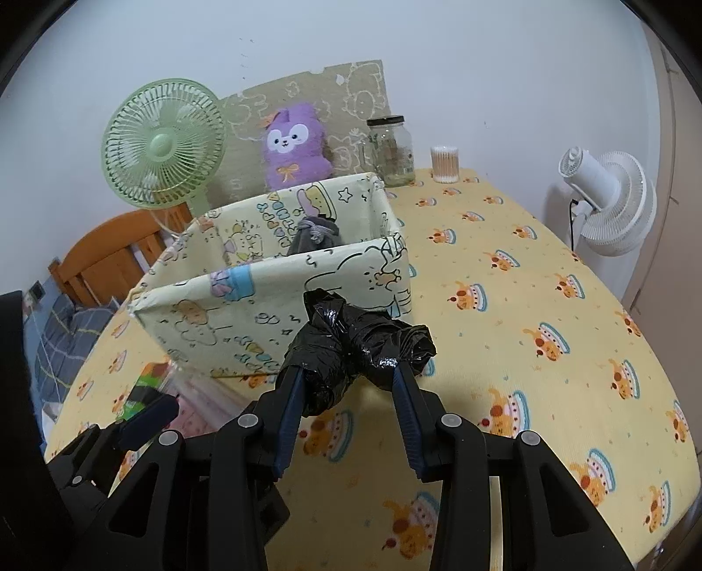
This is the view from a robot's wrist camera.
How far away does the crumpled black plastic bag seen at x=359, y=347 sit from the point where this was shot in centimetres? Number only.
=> 12.3
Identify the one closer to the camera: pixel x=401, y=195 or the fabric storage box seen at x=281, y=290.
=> fabric storage box seen at x=281, y=290
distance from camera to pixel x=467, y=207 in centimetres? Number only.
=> 36.6
